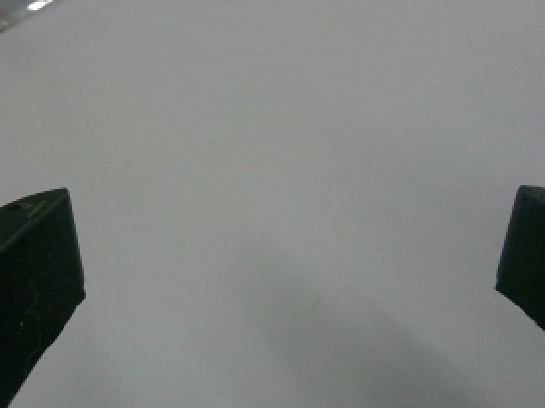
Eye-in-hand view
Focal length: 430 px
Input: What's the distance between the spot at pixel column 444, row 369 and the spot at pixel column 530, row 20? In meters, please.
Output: 0.196 m
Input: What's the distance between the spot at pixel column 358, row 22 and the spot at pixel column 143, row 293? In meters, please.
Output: 0.200 m
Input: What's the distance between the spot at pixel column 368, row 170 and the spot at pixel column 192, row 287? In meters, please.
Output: 0.088 m
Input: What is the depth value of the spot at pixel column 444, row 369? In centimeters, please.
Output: 12.9 cm
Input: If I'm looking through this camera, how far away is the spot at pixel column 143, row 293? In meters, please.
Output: 0.164 m
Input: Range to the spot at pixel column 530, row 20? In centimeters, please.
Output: 22.8 cm
